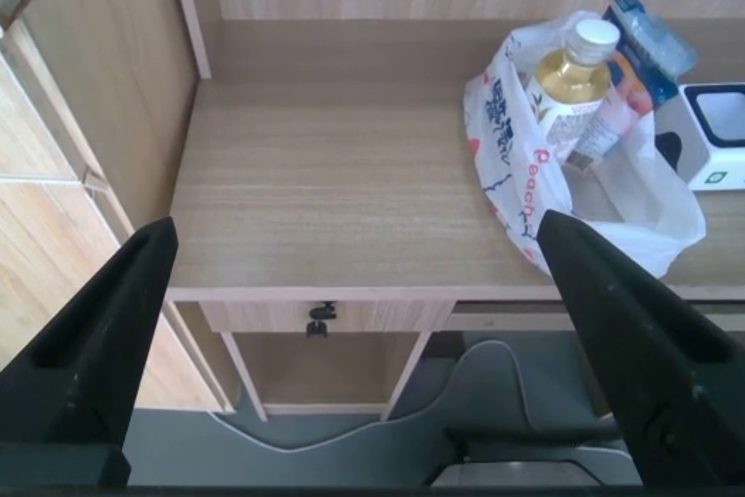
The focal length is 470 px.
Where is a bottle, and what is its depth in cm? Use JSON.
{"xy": [572, 78], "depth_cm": 41.0}
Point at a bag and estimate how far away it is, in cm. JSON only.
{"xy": [629, 198], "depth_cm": 47.1}
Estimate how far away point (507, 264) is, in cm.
46.4
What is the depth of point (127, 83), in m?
0.43
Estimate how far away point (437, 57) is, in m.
0.65
